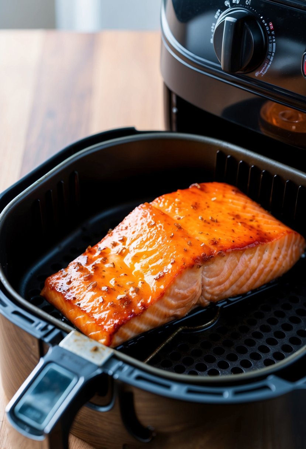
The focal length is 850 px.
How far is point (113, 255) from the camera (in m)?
0.641
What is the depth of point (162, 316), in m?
0.618
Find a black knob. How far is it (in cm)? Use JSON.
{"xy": [239, 41], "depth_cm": 60.5}
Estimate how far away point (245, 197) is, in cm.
69.1
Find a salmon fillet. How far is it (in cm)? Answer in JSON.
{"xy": [172, 261], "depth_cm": 62.2}
